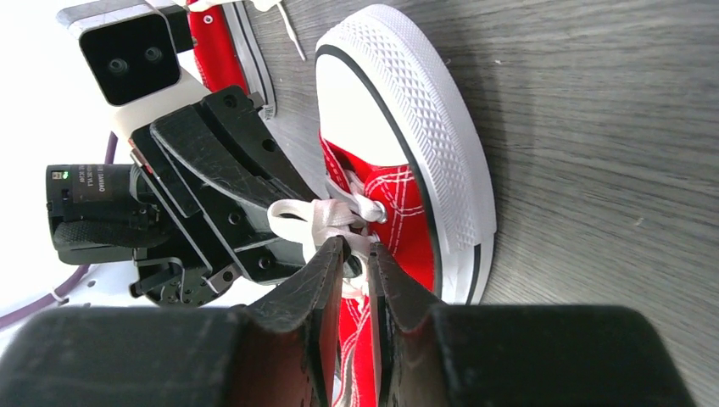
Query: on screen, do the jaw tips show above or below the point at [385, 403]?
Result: above
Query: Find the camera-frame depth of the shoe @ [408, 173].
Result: 130 millimeters
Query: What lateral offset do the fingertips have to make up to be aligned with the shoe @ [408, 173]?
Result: right: 20 millimeters
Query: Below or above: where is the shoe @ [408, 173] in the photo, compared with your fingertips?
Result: above
